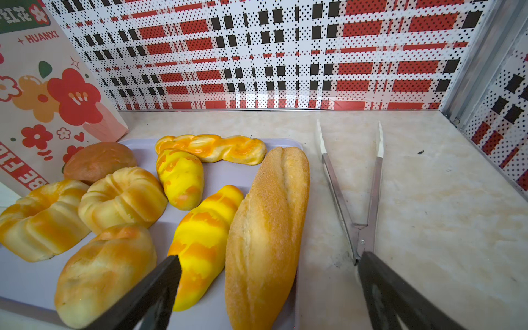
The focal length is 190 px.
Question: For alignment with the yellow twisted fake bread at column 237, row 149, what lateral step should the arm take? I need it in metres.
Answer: Left 0.044 metres

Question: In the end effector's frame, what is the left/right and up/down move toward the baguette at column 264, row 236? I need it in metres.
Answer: Left 0.001 metres / down 0.032 metres

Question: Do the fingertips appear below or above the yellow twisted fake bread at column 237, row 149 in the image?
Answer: Below

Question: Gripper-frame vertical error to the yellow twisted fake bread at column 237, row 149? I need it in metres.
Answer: Down 0.029 metres

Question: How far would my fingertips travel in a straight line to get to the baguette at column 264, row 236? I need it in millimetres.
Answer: ~58 millimetres

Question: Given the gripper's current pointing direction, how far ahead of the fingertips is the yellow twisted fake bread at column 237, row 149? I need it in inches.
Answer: ~8.2 inches

